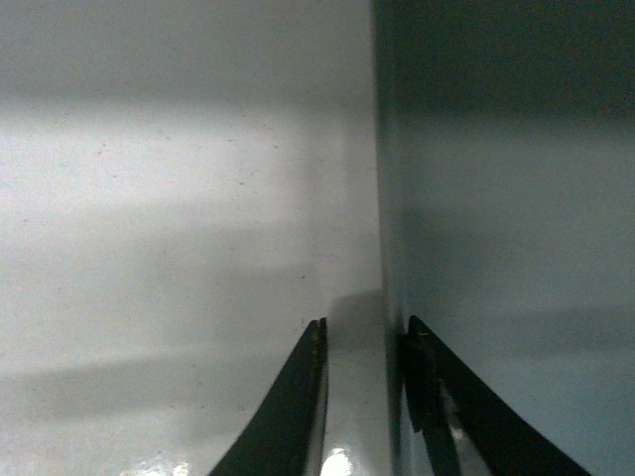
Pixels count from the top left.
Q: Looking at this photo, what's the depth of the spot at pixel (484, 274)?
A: Depth: 4.3in.
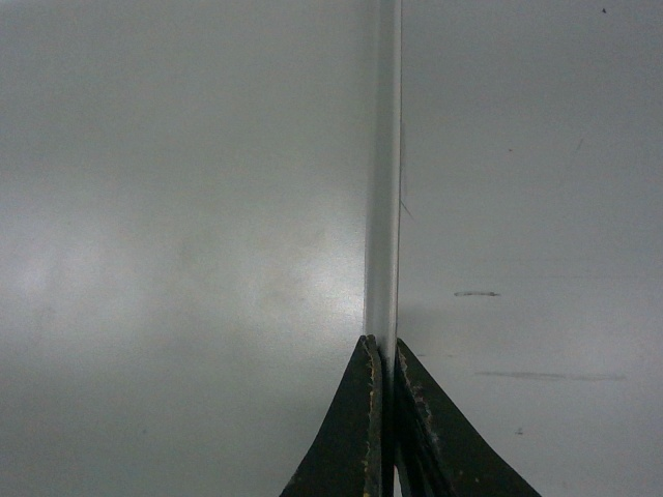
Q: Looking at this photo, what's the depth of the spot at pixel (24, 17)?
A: Depth: 6.8in.
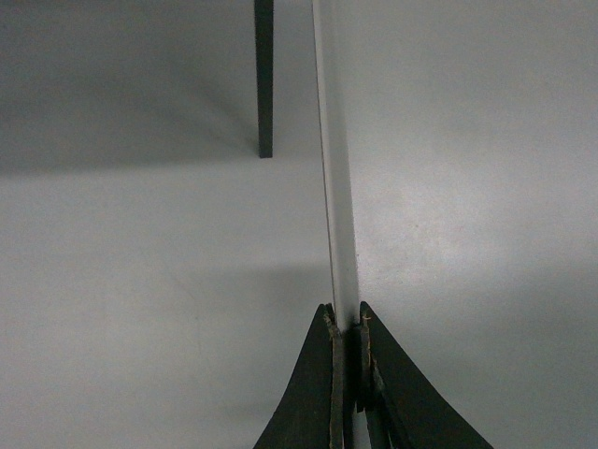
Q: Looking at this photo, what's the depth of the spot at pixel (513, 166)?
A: Depth: 4.6in.
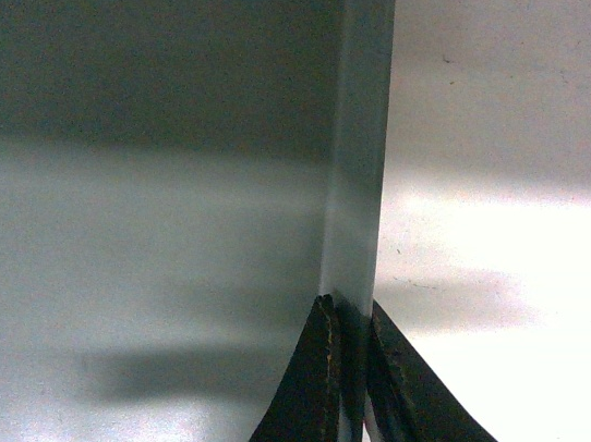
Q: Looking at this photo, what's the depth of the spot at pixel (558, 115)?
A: Depth: 4.9in.
